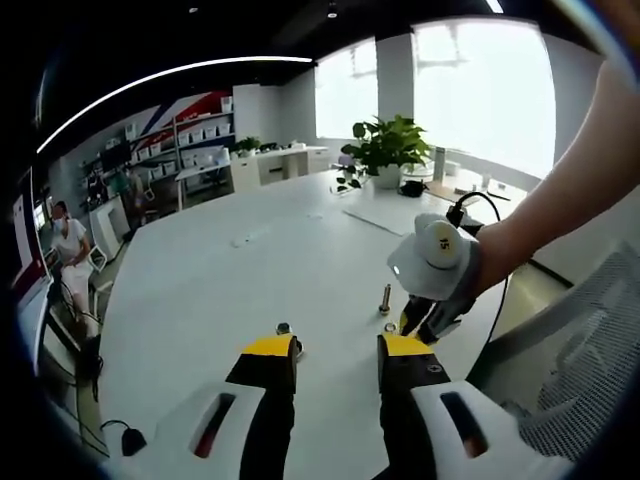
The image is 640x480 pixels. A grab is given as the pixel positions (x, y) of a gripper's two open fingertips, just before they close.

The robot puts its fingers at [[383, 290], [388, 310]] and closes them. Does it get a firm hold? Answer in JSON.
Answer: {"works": true}

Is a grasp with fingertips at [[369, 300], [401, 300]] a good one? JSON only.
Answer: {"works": true}

